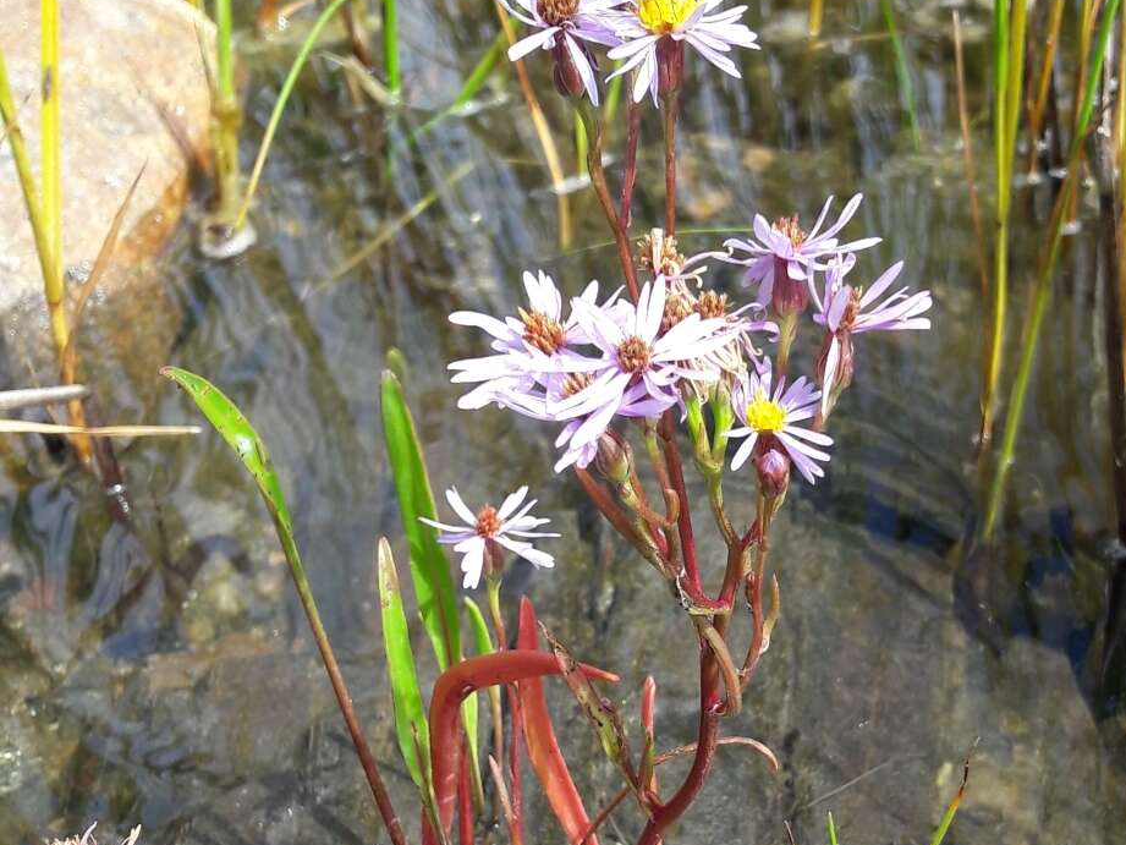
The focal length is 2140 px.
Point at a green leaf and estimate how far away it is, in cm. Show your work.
Pixel: (417, 527)
Edges: (389, 369), (449, 664)
Apparent size = √((449 − 389)² + (664 − 369)²) = 301 px
Actual size ≈ 6.9 cm
Distance from the camera = focal length × actual size ÷ apparent size = 2140 × 6.9 ÷ 301 = 49.1 cm
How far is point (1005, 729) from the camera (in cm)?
65.6
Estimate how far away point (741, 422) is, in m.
0.41
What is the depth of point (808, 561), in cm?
72.0
